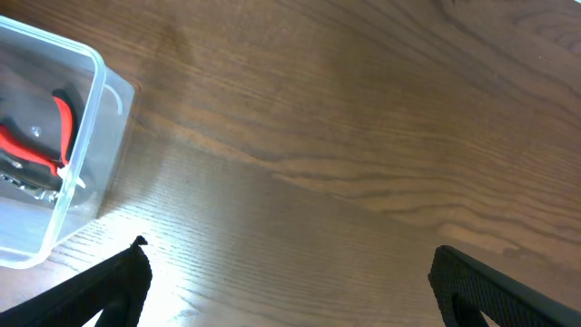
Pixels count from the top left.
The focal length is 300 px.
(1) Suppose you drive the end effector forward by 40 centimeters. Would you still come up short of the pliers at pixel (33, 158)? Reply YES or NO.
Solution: NO
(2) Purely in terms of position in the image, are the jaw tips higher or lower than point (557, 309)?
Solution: The jaw tips are higher in the image.
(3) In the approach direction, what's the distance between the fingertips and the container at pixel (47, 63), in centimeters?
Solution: Roughly 25.7 centimeters ahead of the tips.
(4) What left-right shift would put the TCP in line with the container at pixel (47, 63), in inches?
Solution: 10.3 inches left.
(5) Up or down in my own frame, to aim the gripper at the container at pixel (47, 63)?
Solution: It's up.
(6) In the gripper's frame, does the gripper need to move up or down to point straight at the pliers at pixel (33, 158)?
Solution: Shift down.
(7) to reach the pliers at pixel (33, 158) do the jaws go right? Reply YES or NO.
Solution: NO
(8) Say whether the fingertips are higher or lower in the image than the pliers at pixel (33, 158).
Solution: The fingertips are lower in the image.
